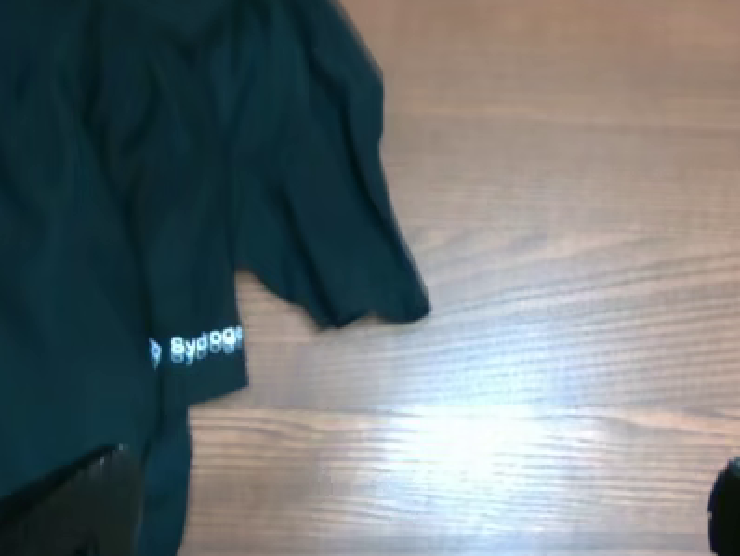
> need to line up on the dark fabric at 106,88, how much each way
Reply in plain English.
Roughly 220 millimetres to the left and 1 millimetre up.
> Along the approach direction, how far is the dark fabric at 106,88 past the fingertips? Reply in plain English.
I'd say 349 millimetres.
